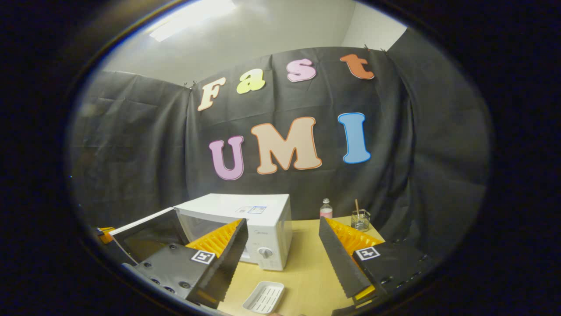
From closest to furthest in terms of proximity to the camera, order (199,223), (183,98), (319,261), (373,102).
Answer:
1. (319,261)
2. (199,223)
3. (373,102)
4. (183,98)

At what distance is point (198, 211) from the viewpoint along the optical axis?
0.380m

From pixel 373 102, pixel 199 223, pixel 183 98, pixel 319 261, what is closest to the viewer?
pixel 319 261

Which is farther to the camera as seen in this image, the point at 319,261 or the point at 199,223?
the point at 199,223

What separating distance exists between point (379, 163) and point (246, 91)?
0.964 meters

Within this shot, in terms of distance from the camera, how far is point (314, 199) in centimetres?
73.3

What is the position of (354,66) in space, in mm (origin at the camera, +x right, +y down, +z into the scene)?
(479, -702, 621)

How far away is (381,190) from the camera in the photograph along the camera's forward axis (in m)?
0.642

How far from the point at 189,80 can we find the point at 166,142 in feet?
2.660

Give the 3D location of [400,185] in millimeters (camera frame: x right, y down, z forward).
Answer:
(719, 166, 603)

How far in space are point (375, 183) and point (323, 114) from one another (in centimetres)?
52.2

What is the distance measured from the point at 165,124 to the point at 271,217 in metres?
1.150

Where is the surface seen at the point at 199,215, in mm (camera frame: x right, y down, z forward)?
(-273, 204, 377)

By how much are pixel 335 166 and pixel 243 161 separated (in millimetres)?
525

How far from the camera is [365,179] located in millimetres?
661

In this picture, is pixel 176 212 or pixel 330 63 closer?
pixel 176 212

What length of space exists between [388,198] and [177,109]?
175.6 cm

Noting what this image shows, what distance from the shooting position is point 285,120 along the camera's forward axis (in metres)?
0.751

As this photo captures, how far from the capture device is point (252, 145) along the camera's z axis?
2.639ft

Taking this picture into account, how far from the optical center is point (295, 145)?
74.0 cm

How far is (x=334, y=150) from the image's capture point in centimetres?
69.5

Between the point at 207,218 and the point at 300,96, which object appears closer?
the point at 207,218

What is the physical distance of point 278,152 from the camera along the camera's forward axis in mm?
764
